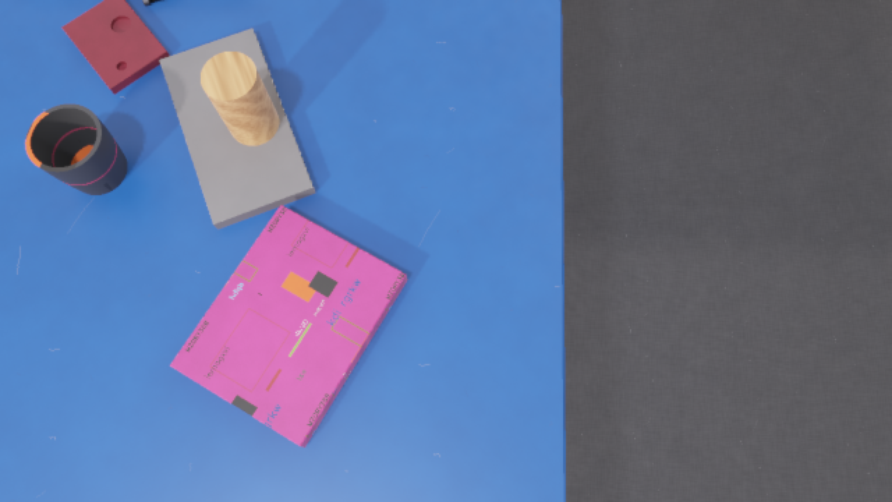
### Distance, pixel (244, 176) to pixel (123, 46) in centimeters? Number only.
16

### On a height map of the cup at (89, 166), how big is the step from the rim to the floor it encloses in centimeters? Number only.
5

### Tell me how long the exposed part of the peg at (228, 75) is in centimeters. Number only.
7

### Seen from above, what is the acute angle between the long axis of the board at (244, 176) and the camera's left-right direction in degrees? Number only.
68

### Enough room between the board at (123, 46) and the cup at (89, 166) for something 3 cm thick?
Yes.

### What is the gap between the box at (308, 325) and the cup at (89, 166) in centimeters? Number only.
12

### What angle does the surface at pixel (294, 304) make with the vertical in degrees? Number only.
90

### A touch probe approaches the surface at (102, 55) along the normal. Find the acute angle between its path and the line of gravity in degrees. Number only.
0

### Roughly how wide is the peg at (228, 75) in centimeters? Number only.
4

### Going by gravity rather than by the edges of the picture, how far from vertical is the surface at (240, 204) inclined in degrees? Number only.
89

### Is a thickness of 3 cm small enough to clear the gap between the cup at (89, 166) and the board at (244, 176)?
Yes.

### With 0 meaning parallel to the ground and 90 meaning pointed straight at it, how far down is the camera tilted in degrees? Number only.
72

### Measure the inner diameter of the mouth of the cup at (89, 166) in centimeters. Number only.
5

